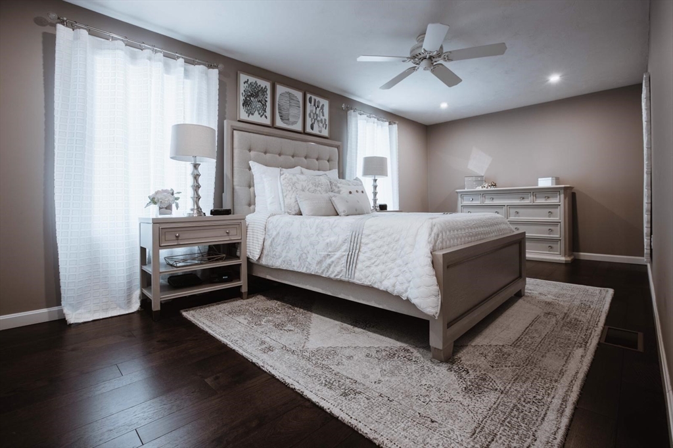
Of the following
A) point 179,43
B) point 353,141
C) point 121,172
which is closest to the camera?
point 121,172

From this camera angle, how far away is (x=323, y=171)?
12.9 ft

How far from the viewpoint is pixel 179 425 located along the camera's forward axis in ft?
3.87

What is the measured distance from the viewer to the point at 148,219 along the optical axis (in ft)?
7.79

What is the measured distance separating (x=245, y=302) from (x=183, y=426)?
5.13ft

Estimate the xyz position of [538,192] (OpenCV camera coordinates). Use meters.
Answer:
(2.95, -0.46, 4.61)

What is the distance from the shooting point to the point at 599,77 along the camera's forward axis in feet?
13.2

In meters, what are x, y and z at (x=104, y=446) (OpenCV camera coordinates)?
(-0.80, 0.76, 1.08)

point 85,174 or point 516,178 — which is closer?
point 85,174

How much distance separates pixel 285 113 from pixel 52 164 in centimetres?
232

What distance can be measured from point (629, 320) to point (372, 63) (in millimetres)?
3250

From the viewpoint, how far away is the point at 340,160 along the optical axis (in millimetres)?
4500

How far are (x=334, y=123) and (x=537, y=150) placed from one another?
10.8ft

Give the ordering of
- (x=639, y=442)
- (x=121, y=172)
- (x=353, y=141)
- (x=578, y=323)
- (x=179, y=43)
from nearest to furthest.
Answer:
(x=639, y=442)
(x=578, y=323)
(x=121, y=172)
(x=179, y=43)
(x=353, y=141)

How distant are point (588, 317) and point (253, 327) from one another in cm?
235

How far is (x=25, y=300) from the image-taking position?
225 cm

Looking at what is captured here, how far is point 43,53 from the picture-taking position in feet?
7.57

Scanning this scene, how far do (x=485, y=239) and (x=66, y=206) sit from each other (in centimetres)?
299

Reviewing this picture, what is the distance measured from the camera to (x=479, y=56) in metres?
2.70

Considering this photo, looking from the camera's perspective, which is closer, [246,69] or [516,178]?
[246,69]

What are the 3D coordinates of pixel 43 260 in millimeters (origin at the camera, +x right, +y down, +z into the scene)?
(-2160, 269, 2334)

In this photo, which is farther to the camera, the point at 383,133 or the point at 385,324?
the point at 383,133

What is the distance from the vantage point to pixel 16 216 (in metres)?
2.22
